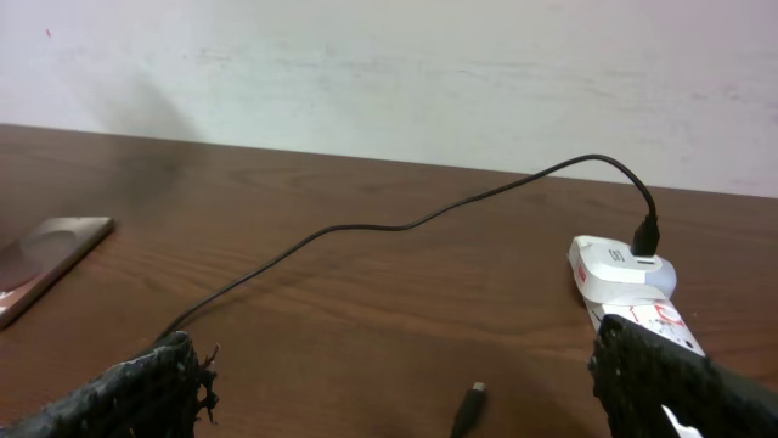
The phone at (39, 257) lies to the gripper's left.
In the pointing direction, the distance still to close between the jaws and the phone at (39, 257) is 10.1 inches.
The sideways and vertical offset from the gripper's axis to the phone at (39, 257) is 13.4 inches to the left and 4.8 inches down.
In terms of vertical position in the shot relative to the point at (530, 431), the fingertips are further up.
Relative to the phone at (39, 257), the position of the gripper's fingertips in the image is lower.
